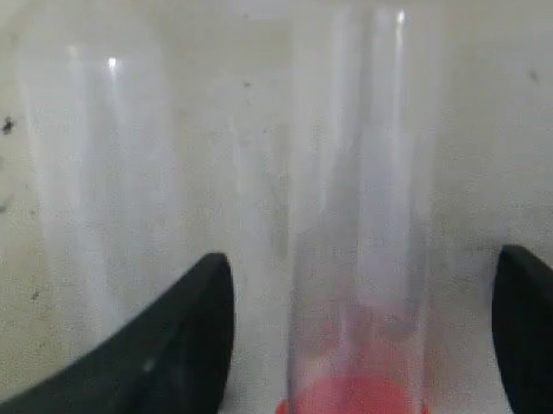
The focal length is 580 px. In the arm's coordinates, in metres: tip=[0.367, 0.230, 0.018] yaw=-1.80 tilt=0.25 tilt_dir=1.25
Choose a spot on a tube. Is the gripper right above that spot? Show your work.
Tube: pixel (359, 175)
Where the gripper would land: (368, 272)
Error right in the picture ≈ -0.003 m
Error up in the picture ≈ 0.022 m
Picture right, in the arm's axes = (cos(yaw), sin(yaw)) = (cos(-1.80), sin(-1.80)) = (-0.227, -0.974)
Picture up, in the arm's axes = (-sin(yaw), cos(yaw)) = (0.974, -0.227)
Move = error right * picture right + error up * picture up = -0.003 * (-0.227, -0.974) + 0.022 * (0.974, -0.227) = (0.022, -0.002) m
New position = tip + move = (0.367, 0.230) + (0.022, -0.002) = (0.389, 0.228) m
Length of the move = sqrt(0.022^2 + (-0.002)^2) = 0.022 m
Lined up (within 0.02 m)? 0.022 >= 0.02, so no
